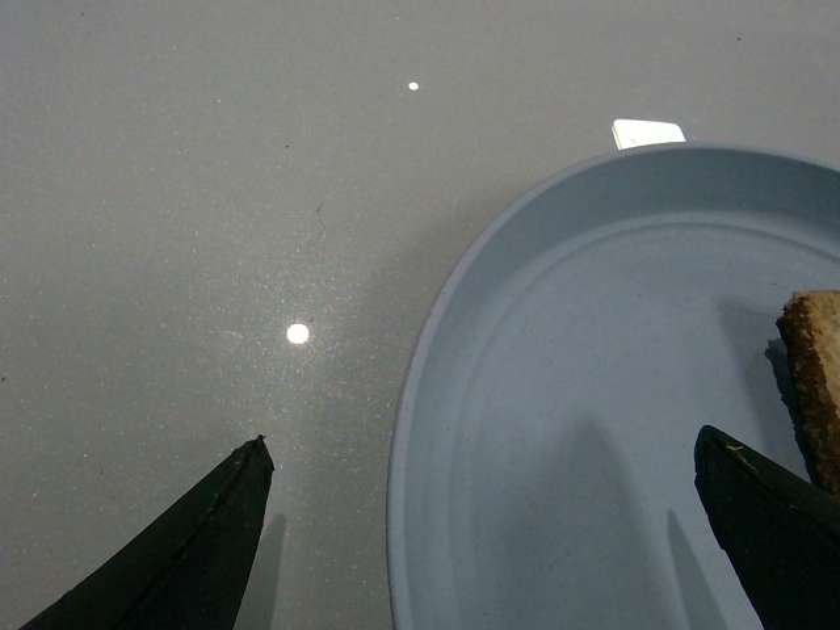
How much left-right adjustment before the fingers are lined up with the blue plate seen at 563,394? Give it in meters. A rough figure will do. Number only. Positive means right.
0.03
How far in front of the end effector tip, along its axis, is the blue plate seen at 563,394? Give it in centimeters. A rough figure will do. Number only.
3
